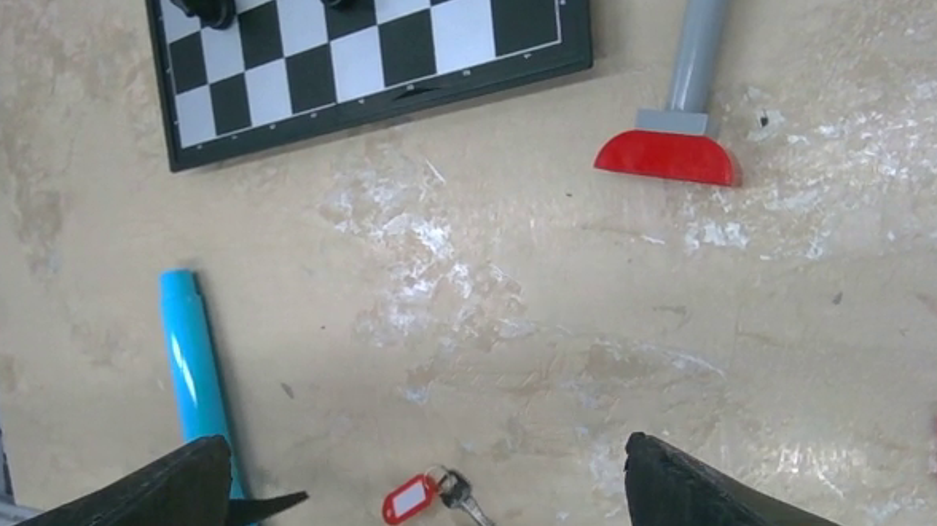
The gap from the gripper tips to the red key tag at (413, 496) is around 317 mm.
